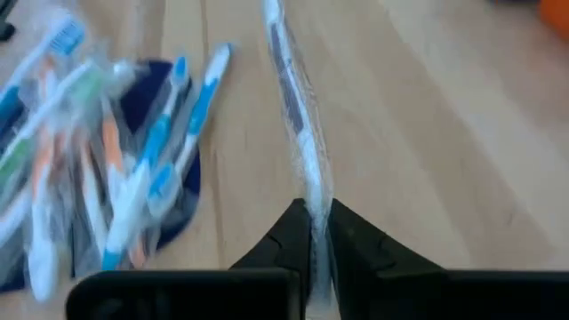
Find the distance between the spot at (424, 80) and the camera. In m, please. Number only. 0.243
Can you tell me which is farther away, the spot at (16, 137) or the spot at (213, 70)? spot at (213, 70)
How much greater is the camera distance to the spot at (112, 117) than to the spot at (16, 148)? In m, please. Number only. 0.033
How far apart are the spot at (477, 197) and the spot at (247, 214) in real space, point to point? In m, please. Number only. 0.148
How far is the spot at (247, 214) from me, looking through this camera? In m, please. Number only. 0.184
distance from camera to the spot at (477, 197)? In m, please. Number only. 0.184
